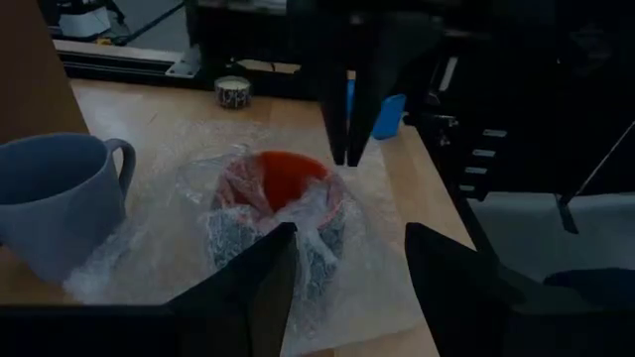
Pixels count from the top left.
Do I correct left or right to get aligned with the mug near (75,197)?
Left

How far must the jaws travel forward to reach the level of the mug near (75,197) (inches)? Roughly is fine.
4in

